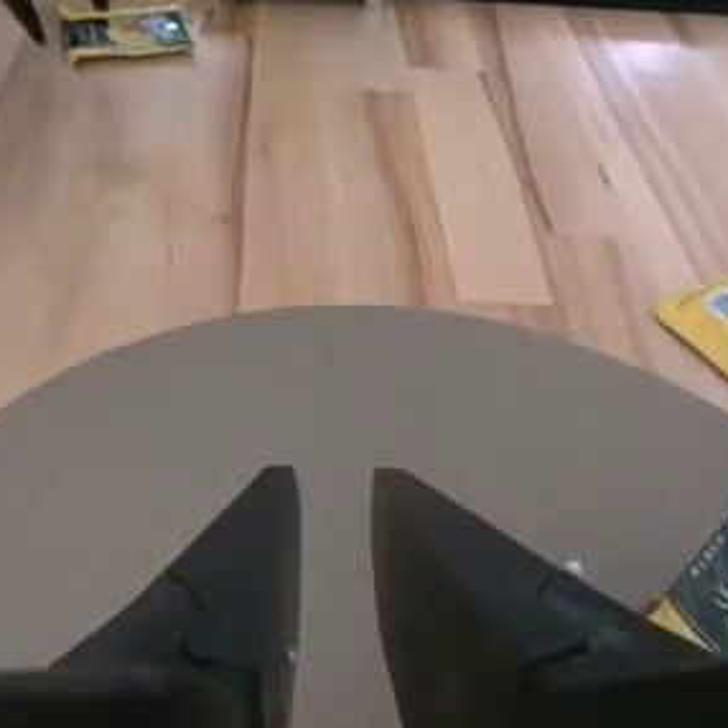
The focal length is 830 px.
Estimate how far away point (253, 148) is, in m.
0.43
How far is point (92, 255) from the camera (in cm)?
36.1
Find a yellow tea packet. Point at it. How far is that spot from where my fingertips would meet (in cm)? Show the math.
Where the fingertips would meet: at (347, 502), depth ≈ 10.9 cm
Yellow tea packet: at (123, 34), depth ≈ 50.1 cm
Forward = object depth - fingertip depth = 50.1 - 10.9 = 39.2 cm
Right of the fingertips ≈ -9.8 cm
Down from the fingertips ≈ -21.7 cm
Distance = √(forward² + right² + down²) = √(39.2² + (-9.8)² + (-21.7)²) = 45.9 cm
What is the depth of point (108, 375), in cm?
31.3
